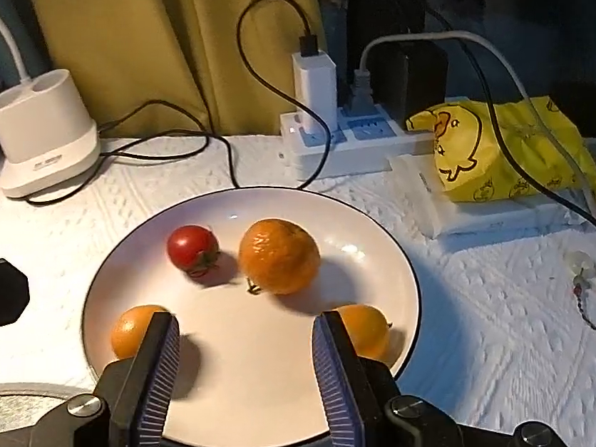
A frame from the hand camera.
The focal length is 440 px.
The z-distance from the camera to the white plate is 20.3 cm.
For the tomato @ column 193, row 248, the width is 3.1 cm.
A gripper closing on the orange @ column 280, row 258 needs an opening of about 4.4 cm.
